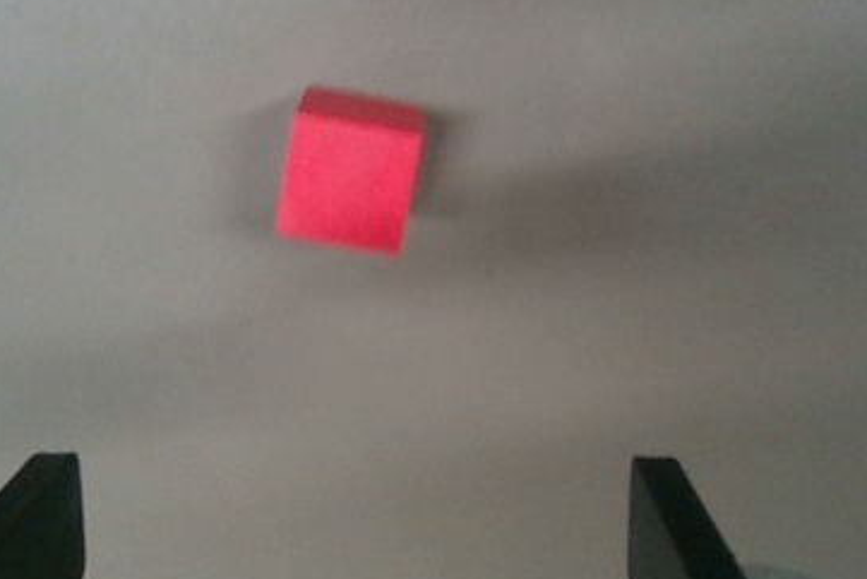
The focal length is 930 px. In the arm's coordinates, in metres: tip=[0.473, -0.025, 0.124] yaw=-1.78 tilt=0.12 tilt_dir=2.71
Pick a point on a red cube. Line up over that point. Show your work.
Red cube: pixel (351, 154)
Going straight down, the gripper lands at: (395, 267)
Error right in the image: about -0.009 m
Error up in the image: about 0.044 m
Image right, in the arm's axes = (cos(yaw), sin(yaw)) = (cos(-1.78), sin(-1.78)) = (-0.208, -0.978)
Image up, in the arm's axes = (-sin(yaw), cos(yaw)) = (0.978, -0.208)
Move = error right * image right + error up * image up = -0.009 * (-0.208, -0.978) + 0.044 * (0.978, -0.208) = (0.045, 0.000) m
Target = tip + move = (0.473, -0.025) + (0.045, 0.000) = (0.518, -0.025) m
Distance to move = sqrt(0.045^2 + 0.000^2) = 0.045 m
Lined up already (within 0.02 m)? 0.045 >= 0.02, so no
